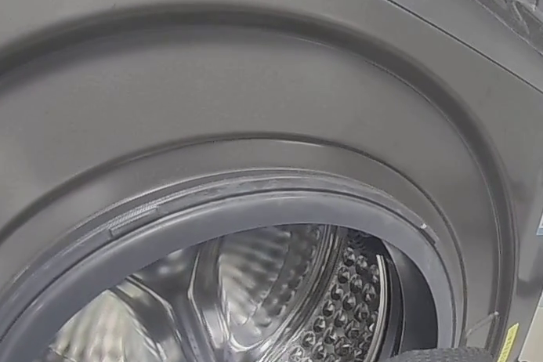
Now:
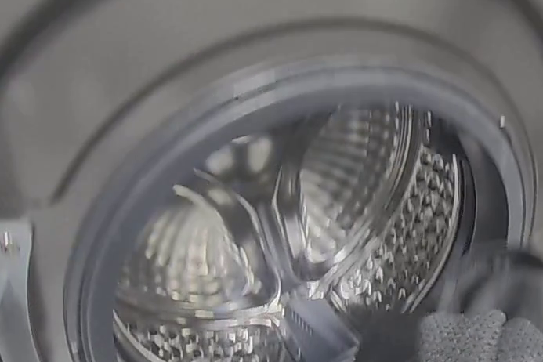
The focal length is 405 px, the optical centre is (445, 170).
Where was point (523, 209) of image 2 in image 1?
[452, 311]
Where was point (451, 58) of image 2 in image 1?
[365, 164]
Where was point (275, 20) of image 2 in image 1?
[156, 139]
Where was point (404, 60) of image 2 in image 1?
[310, 173]
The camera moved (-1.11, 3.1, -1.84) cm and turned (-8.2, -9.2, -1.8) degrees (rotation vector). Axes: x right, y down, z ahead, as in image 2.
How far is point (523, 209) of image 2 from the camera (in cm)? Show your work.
Match in image 1: (452, 311)
Lens distortion: small
Corrected for the turn = (452, 311) rotated by (8.2, 9.2, 1.8) degrees = (513, 251)
Parallax in y = 251 − 209 = 42 px
Pixels from centre = 251 − 170 = 81 px
Depth = (focal length × move down − pixels from centre × move ahead) / parallax = (405 × 3.1 − 81 × (-1.84)) / 42 = (1255.5 − (-149.04)) / 42 = 1404.54 / 42 = 33.4 cm
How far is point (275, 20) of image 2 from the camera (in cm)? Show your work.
Match in image 1: (156, 139)
Lens distortion: too large to triangulate
Depth by eye ≈ 16.4 cm
